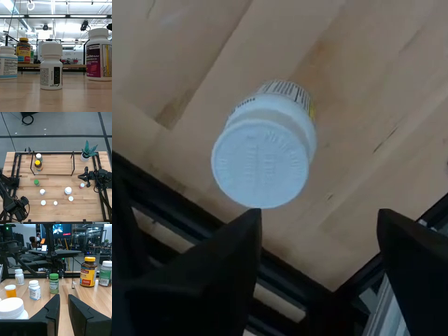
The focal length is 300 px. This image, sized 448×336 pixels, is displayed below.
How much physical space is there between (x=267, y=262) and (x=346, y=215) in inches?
3.19

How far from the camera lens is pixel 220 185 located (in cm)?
15.1

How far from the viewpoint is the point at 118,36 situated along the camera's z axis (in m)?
0.22

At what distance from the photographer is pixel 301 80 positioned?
0.21 metres

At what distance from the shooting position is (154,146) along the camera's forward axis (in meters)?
0.25

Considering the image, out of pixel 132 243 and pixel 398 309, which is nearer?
pixel 132 243

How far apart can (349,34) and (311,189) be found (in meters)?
0.12

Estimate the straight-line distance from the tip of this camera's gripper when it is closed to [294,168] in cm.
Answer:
4.0

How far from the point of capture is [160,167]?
25.8 centimetres

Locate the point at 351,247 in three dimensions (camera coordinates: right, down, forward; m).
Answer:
(0.064, 0.072, 0.268)

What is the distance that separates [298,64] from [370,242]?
162mm

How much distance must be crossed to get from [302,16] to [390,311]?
222 millimetres

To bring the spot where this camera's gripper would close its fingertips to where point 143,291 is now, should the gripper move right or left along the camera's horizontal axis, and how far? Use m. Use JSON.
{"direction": "left", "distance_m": 0.033}

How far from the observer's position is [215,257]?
6.8 centimetres

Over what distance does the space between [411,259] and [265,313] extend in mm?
251

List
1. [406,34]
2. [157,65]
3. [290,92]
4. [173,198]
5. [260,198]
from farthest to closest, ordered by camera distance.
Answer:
[173,198] > [157,65] > [406,34] > [290,92] > [260,198]

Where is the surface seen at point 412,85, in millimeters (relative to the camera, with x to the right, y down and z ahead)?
(93, -58, 206)

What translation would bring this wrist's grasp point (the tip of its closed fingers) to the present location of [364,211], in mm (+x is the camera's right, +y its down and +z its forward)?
(56, 17, 144)

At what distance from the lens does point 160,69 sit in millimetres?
221

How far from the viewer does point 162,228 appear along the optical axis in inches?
10.48

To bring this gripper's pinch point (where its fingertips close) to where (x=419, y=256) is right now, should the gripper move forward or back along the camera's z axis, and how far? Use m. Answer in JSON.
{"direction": "back", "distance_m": 0.034}

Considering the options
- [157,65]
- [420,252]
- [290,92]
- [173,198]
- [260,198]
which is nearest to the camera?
[420,252]

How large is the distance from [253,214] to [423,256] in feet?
0.17

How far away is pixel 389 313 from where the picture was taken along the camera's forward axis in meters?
0.22

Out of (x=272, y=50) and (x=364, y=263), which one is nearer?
(x=272, y=50)

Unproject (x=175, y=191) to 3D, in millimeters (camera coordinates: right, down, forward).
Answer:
(-88, 20, 260)

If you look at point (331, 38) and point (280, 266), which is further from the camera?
point (280, 266)
